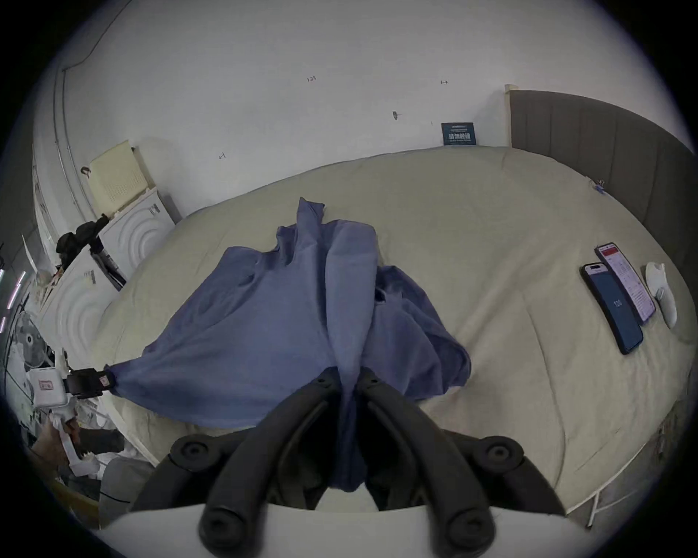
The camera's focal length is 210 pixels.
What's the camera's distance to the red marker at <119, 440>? Not found
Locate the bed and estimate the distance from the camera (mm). <492, 233>, 271 millimeters
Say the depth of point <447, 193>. 397 millimeters
